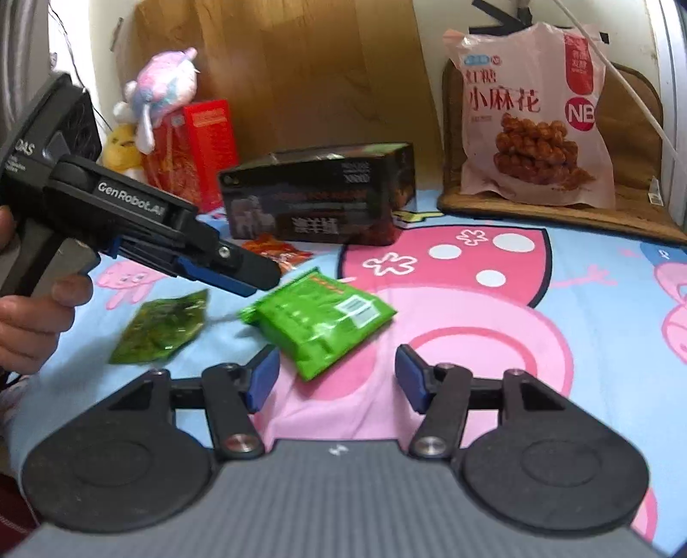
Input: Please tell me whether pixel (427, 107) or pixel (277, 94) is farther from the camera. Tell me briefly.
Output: That's pixel (277, 94).
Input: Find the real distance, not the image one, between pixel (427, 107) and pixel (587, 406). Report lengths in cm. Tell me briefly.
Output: About 43.8 cm.
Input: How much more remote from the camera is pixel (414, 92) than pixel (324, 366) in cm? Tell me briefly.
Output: Roughly 24.6 cm.
